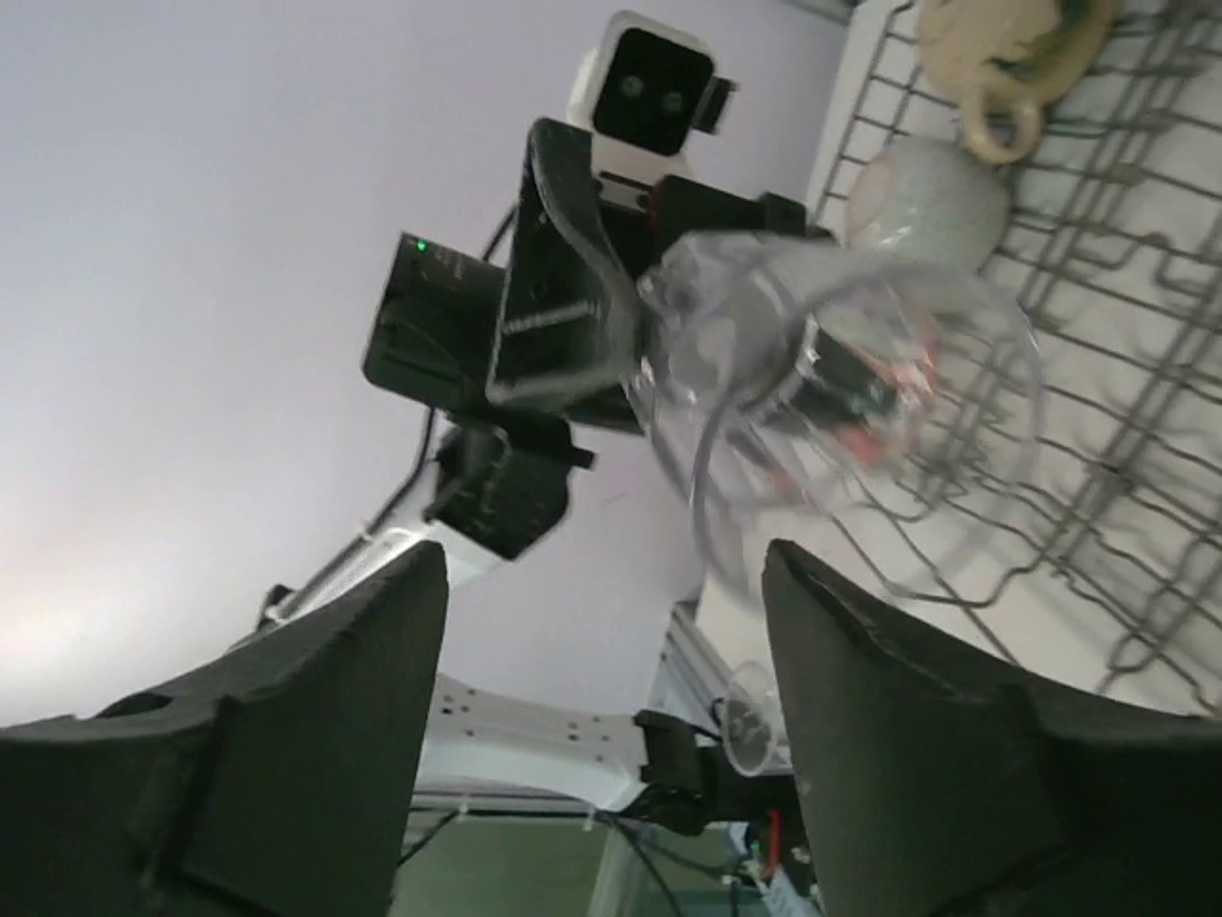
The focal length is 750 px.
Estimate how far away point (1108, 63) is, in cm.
45.2
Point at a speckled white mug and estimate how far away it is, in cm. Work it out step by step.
Location: (927, 201)
Endpoints: (854, 185), (1006, 215)
Apparent size = sqrt((1006 - 854)**2 + (215 - 185)**2) = 155 px
Actual size ~ 10.2 cm
Distance from the camera = focal length * actual size / apparent size = 750 * 10.2 / 155 = 49.4 cm
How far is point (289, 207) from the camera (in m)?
0.763
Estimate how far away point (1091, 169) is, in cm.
45.2
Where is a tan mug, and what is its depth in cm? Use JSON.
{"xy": [995, 56], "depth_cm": 44.4}
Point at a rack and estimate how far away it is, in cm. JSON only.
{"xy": [1096, 587], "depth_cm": 39.7}
